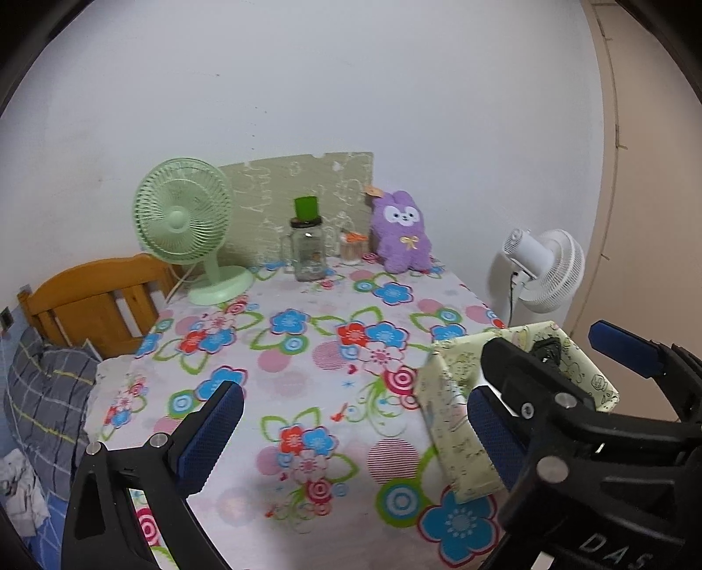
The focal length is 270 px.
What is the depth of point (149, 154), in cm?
47.5
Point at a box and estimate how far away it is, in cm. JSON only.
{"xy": [456, 438], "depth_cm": 20.8}
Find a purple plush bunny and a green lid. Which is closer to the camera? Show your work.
Purple plush bunny: at (402, 232), depth ≈ 62.2 cm
Green lid: at (307, 209), depth ≈ 54.5 cm
Compare the depths: 54.5 < 62.2
Closer: green lid
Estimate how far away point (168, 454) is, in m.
0.060
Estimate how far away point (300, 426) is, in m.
0.301
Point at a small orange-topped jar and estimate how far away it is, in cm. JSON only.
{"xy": [352, 247], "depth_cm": 66.1}
